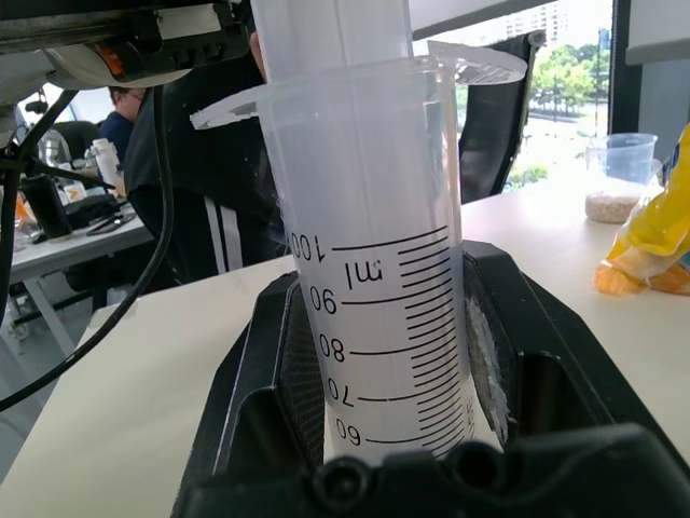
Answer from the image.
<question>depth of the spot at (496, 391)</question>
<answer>6.9 centimetres</answer>
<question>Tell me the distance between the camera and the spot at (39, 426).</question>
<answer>30.4 centimetres</answer>
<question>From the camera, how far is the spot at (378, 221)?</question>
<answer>7.1 centimetres</answer>
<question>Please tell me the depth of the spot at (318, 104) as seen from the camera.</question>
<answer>6.7 centimetres</answer>
